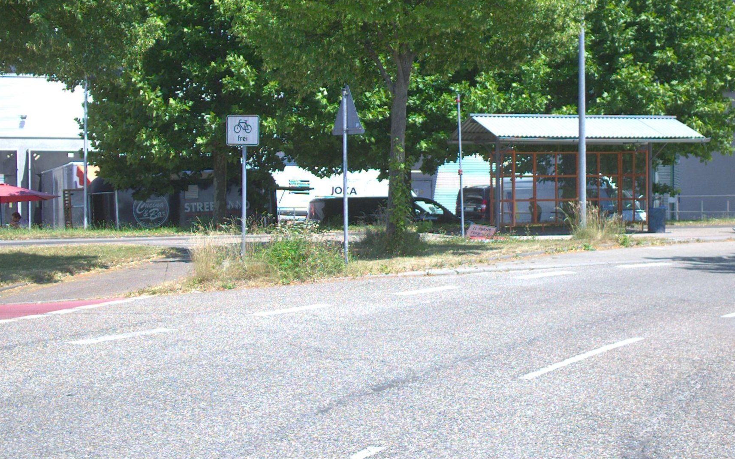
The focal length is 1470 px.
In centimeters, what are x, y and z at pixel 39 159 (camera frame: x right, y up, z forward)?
(-1347, 287, 6020)

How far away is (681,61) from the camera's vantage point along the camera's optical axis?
36.3 meters

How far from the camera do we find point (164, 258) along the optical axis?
87.5 ft

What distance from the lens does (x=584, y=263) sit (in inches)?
970

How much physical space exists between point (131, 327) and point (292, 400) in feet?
17.8

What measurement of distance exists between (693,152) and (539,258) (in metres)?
15.6

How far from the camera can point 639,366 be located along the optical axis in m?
12.7

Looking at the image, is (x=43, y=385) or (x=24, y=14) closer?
(x=43, y=385)

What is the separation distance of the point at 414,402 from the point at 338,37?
1513 cm

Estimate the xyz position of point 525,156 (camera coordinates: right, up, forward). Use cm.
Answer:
(377, 174, 3503)

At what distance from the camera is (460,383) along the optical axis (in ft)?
38.0

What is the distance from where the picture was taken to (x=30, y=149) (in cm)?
5947

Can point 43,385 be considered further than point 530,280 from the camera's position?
No

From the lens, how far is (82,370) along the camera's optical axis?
12.1 m

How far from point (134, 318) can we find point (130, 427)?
7.48m

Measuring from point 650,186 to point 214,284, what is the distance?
23661 millimetres

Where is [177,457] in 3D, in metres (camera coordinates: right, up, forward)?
(-1.08, -1.29, 8.37)

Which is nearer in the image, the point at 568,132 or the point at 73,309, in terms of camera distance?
the point at 73,309

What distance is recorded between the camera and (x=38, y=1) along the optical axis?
2310 cm

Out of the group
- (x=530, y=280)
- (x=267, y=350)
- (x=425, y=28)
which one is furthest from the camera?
(x=425, y=28)

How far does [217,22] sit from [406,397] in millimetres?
26521

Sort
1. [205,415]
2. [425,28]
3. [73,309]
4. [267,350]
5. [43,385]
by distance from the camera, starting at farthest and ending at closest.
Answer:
[425,28]
[73,309]
[267,350]
[43,385]
[205,415]

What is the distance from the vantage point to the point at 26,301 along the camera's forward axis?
66.8 feet
